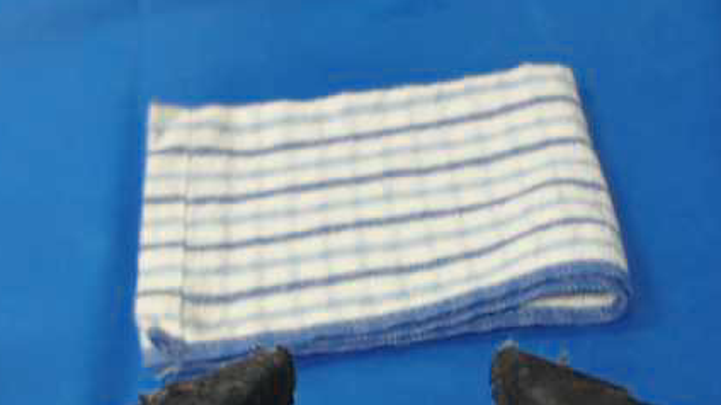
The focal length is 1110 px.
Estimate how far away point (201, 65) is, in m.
0.521
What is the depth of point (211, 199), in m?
0.447
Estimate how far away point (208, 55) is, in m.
0.526
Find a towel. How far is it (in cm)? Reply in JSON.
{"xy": [351, 220], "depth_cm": 43.1}
